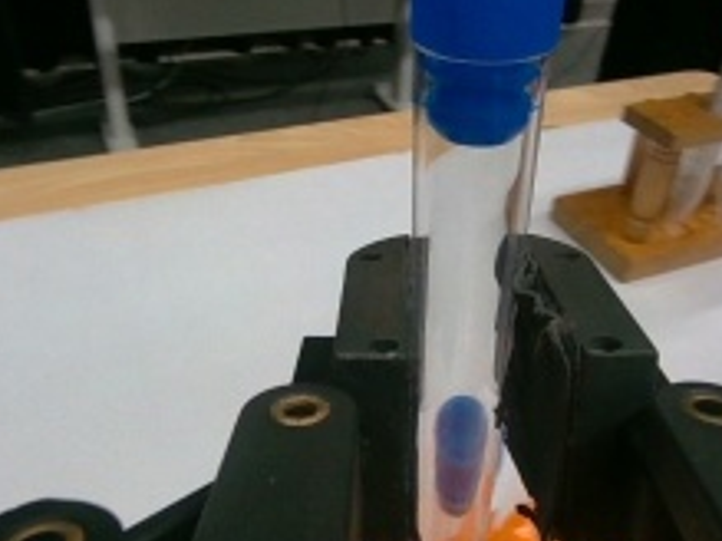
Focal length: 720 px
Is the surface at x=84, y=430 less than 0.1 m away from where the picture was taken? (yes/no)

No

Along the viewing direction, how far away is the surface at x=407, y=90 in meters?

Maybe 1.956 m.

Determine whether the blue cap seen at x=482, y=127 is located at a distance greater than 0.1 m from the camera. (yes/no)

No

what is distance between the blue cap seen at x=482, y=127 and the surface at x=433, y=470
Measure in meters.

Around 0.044 m, point to point.

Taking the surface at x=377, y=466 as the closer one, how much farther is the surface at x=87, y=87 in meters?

Approximately 1.979 m.

